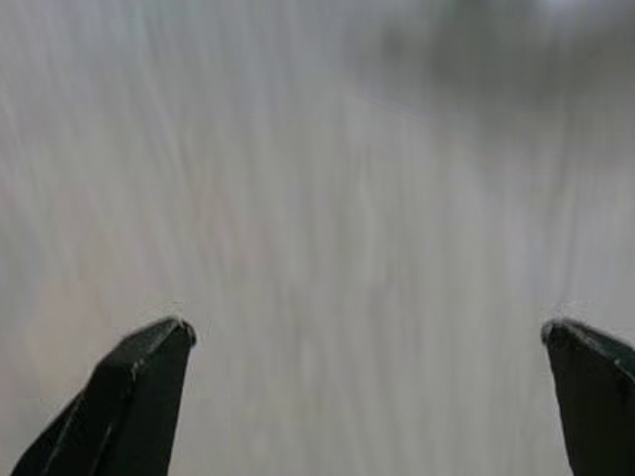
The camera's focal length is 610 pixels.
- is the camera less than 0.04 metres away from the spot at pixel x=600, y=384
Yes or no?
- No
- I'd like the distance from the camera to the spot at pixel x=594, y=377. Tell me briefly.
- Estimated at 0.093 metres.
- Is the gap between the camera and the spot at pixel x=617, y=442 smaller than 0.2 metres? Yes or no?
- Yes
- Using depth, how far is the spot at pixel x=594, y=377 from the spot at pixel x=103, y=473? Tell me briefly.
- Somewhere around 0.072 metres.
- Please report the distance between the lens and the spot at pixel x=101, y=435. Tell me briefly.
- Depth: 0.070 metres.
